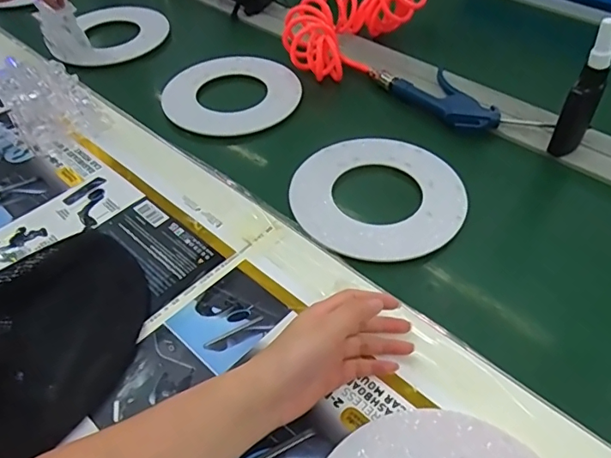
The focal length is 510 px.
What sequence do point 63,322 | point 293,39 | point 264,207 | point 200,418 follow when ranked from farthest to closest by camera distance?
point 293,39 → point 264,207 → point 63,322 → point 200,418

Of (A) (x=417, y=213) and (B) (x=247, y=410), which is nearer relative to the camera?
(B) (x=247, y=410)

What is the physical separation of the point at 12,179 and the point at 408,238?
0.484m

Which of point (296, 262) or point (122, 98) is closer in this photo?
point (296, 262)

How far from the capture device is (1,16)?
1.090 metres

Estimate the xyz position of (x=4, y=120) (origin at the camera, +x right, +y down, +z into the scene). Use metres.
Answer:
(-0.394, -0.142, 0.670)

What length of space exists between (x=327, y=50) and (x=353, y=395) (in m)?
0.515

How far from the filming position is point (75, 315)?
43.8 centimetres

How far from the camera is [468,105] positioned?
67.9 cm

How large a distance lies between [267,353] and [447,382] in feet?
0.543

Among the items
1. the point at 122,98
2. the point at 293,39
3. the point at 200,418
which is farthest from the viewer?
the point at 122,98

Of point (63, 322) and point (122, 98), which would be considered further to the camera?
point (122, 98)

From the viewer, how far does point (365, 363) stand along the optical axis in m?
0.427

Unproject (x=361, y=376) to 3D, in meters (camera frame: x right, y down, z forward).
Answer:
(0.047, 0.123, 0.430)

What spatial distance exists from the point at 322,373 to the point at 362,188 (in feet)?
0.884

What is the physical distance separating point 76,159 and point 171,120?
0.135 meters

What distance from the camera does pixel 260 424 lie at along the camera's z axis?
35.7 cm

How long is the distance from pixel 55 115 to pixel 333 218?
1.273 ft

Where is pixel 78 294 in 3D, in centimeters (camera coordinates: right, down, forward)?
(-19.9, 5.8, 45.0)

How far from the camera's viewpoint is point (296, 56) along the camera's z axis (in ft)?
2.491

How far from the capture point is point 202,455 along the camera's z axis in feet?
1.121

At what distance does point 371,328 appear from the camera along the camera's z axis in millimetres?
447

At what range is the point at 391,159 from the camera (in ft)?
2.054
